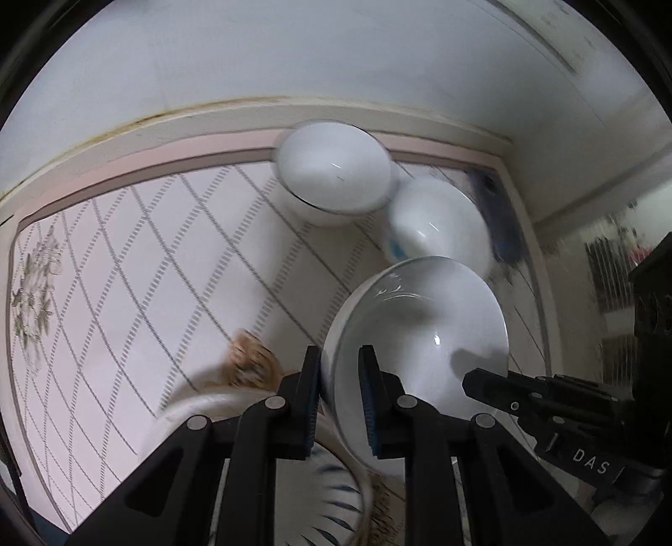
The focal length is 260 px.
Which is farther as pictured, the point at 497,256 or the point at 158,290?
the point at 497,256

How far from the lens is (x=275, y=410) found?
72mm

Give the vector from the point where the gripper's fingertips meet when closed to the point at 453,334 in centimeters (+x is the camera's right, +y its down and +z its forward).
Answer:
(7.3, -0.4, 1.8)

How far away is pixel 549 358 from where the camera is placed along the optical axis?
12.36 inches

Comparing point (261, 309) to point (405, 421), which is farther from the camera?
point (261, 309)

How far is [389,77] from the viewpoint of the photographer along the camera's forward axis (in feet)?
0.825

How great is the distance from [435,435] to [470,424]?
0.015 metres

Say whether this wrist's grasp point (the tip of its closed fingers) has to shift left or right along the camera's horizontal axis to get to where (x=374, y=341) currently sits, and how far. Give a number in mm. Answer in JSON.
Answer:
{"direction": "right", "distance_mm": 22}

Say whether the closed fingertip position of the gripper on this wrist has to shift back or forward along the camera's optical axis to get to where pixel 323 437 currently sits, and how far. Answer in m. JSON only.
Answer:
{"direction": "forward", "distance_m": 0.068}

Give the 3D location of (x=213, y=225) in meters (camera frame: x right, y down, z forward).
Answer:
(-0.129, -0.062, 0.241)

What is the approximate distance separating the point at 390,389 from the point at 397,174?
0.297 metres

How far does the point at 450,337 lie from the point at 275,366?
6.08 inches

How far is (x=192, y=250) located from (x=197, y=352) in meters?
0.101

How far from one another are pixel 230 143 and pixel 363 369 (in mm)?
306

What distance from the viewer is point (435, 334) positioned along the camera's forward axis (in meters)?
0.153

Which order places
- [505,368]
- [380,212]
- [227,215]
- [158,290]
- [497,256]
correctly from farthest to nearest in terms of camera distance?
[497,256]
[380,212]
[227,215]
[158,290]
[505,368]

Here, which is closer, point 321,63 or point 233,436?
point 233,436

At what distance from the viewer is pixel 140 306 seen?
0.204 meters

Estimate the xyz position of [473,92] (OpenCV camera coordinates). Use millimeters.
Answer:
(205, -292, 268)

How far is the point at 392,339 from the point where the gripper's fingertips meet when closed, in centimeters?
4.0

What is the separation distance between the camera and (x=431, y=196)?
262mm

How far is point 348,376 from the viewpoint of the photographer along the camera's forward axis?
143 mm

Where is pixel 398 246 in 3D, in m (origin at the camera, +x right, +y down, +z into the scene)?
(0.067, -0.043, 0.276)

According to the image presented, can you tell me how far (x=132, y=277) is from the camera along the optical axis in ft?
0.682

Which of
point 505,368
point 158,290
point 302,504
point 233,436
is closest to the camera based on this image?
point 233,436

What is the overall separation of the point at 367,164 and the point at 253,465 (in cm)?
28.9

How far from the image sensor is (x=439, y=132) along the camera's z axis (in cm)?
35.2
